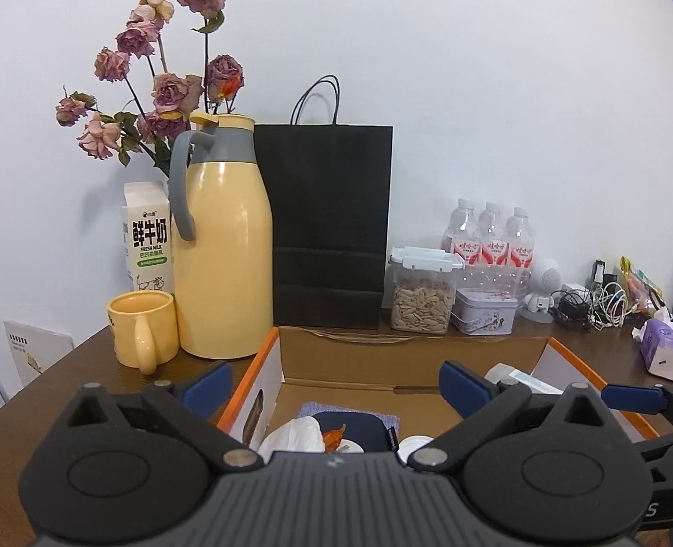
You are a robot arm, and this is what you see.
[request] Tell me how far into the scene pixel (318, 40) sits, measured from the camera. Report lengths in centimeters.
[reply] Depth: 52.1 cm.
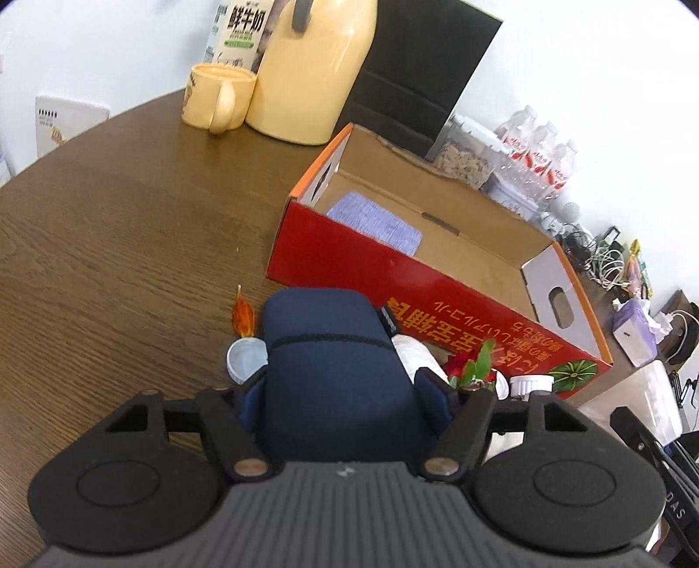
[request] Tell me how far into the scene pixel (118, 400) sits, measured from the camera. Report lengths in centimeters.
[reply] Depth: 13.7 cm.
